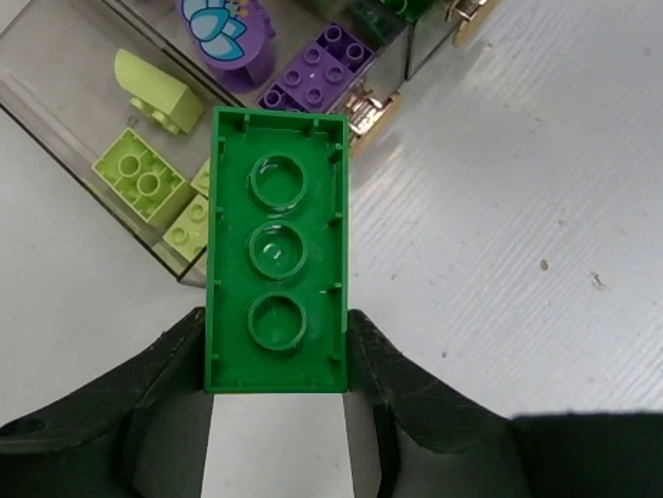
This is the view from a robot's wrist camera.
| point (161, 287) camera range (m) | 0.32 |
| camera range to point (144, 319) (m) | 0.32 |
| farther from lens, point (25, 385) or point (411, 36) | point (25, 385) |
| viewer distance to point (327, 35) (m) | 0.31 |
